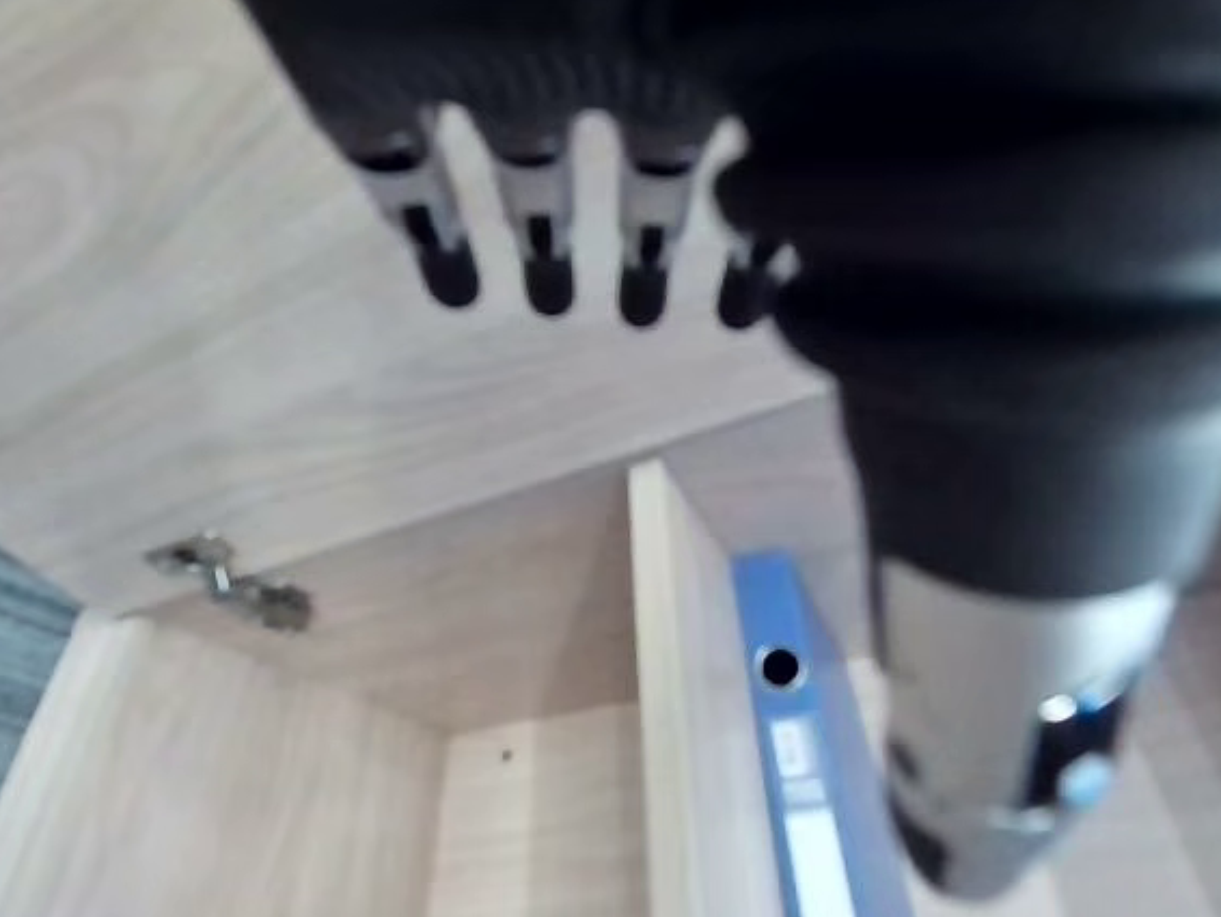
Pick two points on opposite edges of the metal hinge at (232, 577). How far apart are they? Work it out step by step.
Actual size: about 9.8 cm
Edges: (172, 544), (312, 621)
Apparent size = sqrt((312 - 172)^2 + (621 - 544)^2) = 160 px
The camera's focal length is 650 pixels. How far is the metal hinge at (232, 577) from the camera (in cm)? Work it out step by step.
Depth = focal length * actual size / apparent size = 650 * 9.8 / 160 = 39.8 cm
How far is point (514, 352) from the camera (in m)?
0.265
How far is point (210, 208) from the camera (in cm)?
22.4
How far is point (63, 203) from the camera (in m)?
0.225
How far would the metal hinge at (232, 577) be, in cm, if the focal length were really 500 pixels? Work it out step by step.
Depth = focal length * actual size / apparent size = 500 * 9.8 / 160 = 30.6 cm
